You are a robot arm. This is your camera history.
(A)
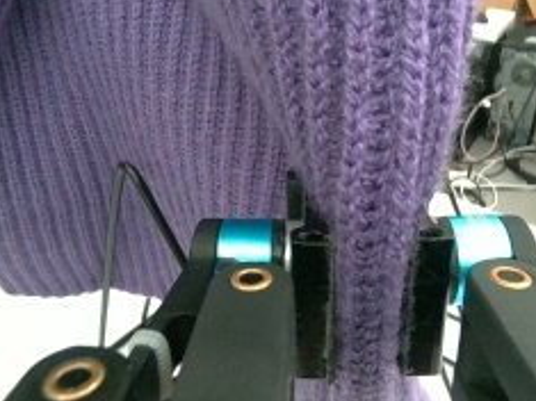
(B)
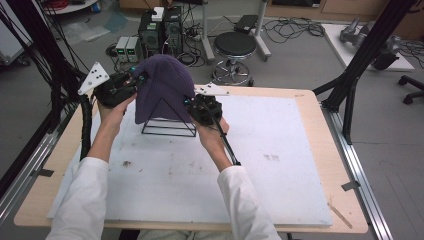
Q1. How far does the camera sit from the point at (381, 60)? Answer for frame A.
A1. 7.4 cm

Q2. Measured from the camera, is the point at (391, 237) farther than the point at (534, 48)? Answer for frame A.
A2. no

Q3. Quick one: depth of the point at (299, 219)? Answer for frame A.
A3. 9.5 cm

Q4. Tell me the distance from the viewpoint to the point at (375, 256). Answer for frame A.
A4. 8.6 cm

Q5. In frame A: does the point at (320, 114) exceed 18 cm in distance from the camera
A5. no

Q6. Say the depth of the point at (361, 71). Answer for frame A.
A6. 7.5 cm

